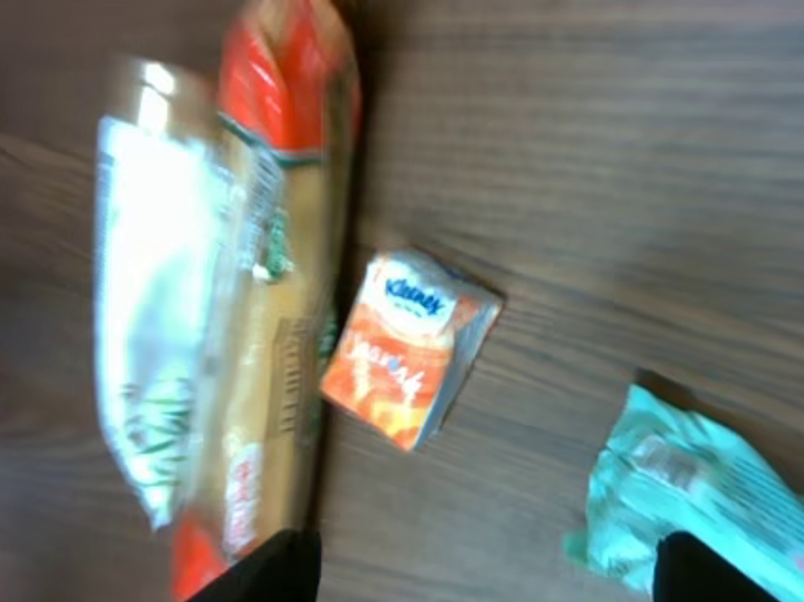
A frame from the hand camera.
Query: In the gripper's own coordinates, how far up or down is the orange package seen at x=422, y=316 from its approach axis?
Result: 2.2 cm down
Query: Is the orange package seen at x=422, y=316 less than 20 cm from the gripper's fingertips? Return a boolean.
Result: true
